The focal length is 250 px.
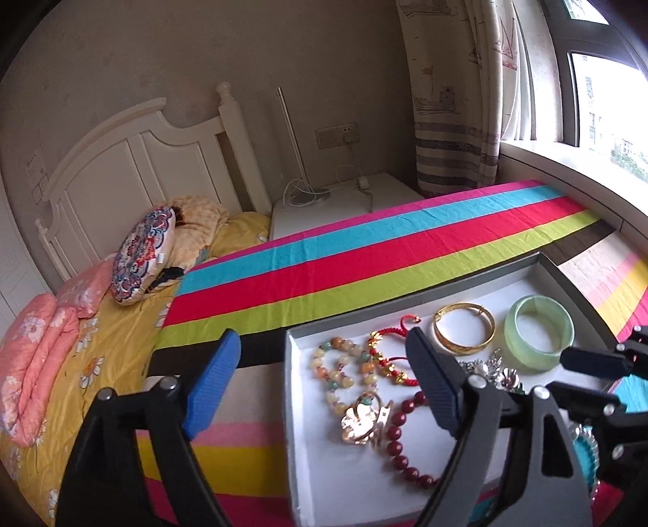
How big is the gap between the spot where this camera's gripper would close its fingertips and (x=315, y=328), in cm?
8.8

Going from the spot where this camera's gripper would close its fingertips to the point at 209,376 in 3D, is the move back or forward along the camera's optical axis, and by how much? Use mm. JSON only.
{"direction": "back", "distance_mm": 52}

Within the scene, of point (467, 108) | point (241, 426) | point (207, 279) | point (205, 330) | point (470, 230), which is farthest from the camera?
point (467, 108)

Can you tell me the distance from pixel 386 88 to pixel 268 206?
0.704 metres

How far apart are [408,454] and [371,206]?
2.309 feet

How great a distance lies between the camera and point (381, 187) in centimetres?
87.3

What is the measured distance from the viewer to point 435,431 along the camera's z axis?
0.447 ft

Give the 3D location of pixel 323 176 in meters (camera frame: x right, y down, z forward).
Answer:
(0.002, -0.376, 0.989)

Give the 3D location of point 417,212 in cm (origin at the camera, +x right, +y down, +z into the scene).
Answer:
(15.7, -9.1, 38.6)

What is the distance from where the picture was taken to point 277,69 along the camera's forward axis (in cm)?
71.3

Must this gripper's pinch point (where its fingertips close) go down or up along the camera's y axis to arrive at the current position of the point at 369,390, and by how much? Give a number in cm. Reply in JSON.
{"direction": "down", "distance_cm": 6.0}

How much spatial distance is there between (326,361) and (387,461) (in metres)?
0.101

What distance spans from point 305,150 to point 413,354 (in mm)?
971

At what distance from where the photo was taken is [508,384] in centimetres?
13.2

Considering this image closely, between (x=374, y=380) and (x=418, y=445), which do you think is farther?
(x=374, y=380)

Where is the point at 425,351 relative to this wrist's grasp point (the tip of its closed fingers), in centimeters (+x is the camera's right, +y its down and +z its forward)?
(4.1, -0.1, -4.0)

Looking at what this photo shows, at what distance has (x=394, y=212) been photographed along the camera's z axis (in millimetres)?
400

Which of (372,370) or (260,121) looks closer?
(372,370)

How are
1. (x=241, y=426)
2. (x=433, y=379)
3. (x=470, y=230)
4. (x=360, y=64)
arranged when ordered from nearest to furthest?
(x=433, y=379)
(x=241, y=426)
(x=470, y=230)
(x=360, y=64)

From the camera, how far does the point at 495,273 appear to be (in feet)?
0.677

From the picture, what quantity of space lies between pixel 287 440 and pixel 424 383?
103 mm

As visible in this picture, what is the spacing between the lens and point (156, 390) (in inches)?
2.45

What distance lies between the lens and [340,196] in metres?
0.883

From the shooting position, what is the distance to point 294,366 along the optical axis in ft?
0.648

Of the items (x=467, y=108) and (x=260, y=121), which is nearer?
(x=467, y=108)

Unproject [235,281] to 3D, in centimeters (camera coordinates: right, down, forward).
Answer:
(-12.8, 2.1, 34.8)

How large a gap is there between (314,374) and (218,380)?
0.427ft
